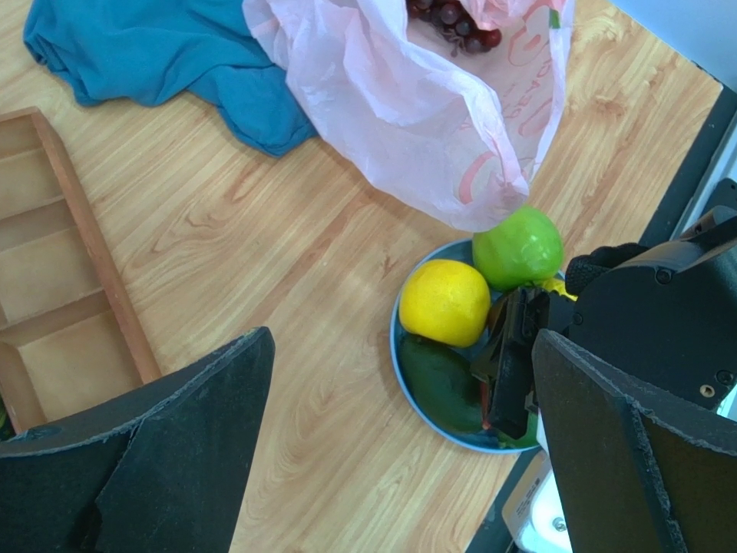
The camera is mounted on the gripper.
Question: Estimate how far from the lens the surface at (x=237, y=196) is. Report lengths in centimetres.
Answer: 48.6 centimetres

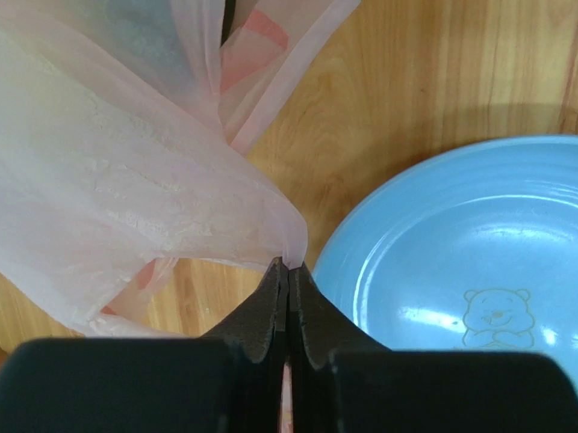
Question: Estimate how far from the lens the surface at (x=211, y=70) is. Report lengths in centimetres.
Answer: 17.6 centimetres

